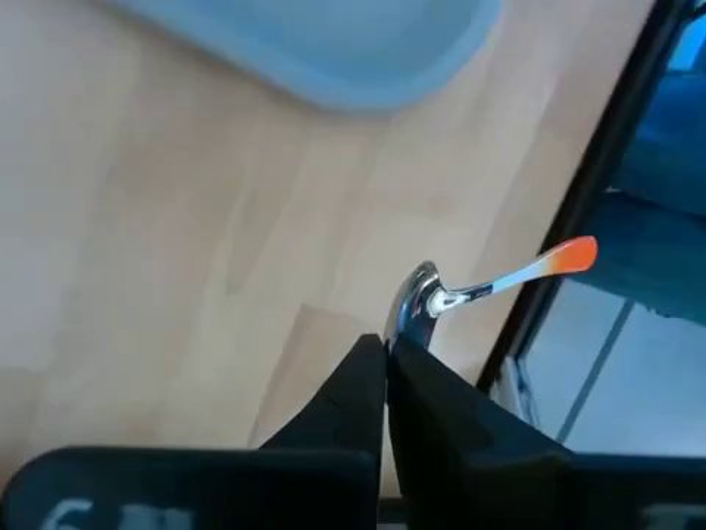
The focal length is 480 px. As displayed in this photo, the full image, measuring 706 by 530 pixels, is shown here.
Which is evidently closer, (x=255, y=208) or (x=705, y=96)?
(x=255, y=208)

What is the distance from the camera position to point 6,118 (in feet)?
0.476

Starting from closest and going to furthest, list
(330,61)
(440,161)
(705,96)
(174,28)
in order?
(174,28), (330,61), (440,161), (705,96)

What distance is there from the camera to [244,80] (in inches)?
6.96

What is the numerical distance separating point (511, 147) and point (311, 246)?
5.01 inches

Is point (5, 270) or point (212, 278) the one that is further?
point (212, 278)

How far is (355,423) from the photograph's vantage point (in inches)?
2.52

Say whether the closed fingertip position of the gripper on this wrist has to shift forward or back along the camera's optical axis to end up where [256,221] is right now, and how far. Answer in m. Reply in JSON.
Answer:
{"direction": "forward", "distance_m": 0.090}

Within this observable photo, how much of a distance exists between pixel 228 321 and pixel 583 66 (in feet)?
0.778

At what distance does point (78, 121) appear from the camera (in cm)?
15.5

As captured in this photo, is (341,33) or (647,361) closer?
(341,33)

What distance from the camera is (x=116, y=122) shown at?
16.1 cm

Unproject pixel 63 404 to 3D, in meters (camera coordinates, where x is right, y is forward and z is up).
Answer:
(-0.115, 0.183, -0.055)

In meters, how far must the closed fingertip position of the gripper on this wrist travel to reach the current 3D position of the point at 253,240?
0.109

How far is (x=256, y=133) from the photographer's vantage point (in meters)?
0.187

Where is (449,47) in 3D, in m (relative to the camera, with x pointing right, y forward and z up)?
(0.039, 0.194, 0.088)

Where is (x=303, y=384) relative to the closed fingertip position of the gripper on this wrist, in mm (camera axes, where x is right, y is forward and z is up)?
(-31, 133, -41)

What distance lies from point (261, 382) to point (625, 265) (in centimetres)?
61.6

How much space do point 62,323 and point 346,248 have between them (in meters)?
0.123

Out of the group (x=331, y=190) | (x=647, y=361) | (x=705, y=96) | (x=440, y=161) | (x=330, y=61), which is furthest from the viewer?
(x=647, y=361)

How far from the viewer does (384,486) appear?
0.300m

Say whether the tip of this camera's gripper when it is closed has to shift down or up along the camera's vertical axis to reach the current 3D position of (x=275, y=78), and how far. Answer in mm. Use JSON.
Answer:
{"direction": "up", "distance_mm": 86}

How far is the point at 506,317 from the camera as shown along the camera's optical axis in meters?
0.290

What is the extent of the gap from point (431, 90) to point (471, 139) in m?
0.058

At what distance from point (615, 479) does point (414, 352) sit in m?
0.058

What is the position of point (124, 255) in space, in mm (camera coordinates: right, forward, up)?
(-87, 177, 4)

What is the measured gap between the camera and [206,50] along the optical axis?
165 millimetres
